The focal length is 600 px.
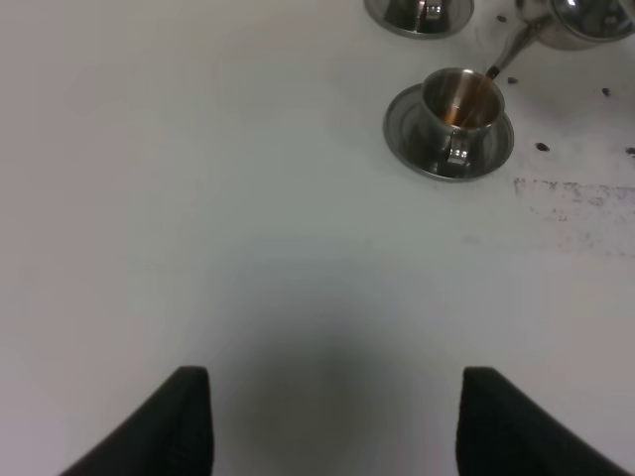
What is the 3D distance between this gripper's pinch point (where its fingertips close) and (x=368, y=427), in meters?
0.241

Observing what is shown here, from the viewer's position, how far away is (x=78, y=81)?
0.494m

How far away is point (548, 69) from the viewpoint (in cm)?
55.3

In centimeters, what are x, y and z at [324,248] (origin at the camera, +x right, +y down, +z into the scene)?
(0.1, 0.5, 42.0)

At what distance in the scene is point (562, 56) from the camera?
566 mm

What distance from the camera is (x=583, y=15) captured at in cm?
39.3

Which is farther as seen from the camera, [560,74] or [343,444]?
[560,74]

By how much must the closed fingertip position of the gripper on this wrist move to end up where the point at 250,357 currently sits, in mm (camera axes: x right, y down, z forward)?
(-48, 41, 246)

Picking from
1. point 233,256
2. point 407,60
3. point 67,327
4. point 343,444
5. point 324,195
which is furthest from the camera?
point 407,60

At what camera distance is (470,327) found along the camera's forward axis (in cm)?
39.4

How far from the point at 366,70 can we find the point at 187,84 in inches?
6.13

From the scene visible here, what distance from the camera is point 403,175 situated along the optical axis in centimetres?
46.5

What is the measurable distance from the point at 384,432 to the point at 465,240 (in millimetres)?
155

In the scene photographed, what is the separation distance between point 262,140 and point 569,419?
29.2 cm

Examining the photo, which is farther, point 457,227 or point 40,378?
point 457,227

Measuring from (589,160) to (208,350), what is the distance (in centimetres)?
33.7

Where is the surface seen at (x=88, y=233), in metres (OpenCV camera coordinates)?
(-0.159, -0.006, 0.411)

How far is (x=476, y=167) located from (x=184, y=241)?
0.735ft

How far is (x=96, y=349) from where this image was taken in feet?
1.197

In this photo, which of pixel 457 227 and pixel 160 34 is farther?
pixel 160 34

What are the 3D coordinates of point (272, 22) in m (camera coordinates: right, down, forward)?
(-0.047, -0.203, 0.561)

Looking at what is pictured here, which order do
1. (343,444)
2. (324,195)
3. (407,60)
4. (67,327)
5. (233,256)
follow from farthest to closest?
(407,60) > (324,195) > (233,256) > (67,327) > (343,444)

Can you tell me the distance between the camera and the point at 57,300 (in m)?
0.381

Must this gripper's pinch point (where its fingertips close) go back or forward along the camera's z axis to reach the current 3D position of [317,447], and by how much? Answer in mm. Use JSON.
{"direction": "forward", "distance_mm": 218}

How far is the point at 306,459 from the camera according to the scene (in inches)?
13.29

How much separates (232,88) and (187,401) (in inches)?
17.05

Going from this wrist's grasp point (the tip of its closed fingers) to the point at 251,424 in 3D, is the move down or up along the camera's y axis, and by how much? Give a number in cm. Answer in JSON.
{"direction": "down", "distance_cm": 7.5}
